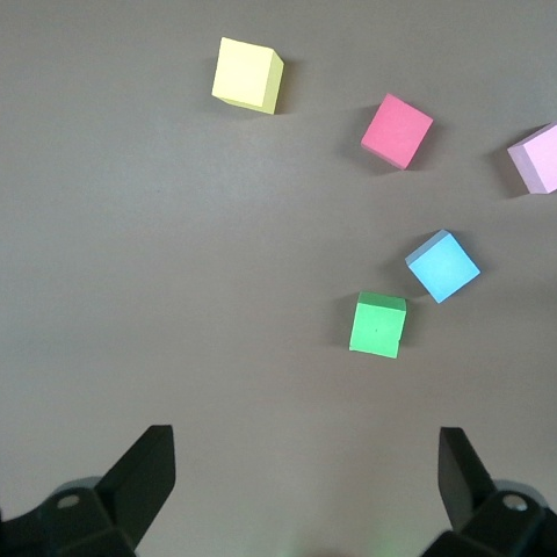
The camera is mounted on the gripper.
(1) For moving the pink foam cube at (398, 127) to the light blue block at (440, 263), state the direction in the image: up or down.
Solution: down
(2) Horizontally in the image, which side of the green cube at (381, 313) is the gripper on?
Solution: left
(3) To land on the green cube at (381, 313), should the pink foam cube at (398, 127) move up or down on screen?
Solution: down
(4) Tell me if the fingertips are on the left or right side of the light blue block at (440, 263) as seen in the image.
Solution: left
(5) Seen in this image, does the gripper lie left or right of the pink foam cube at (398, 127)?
Solution: left
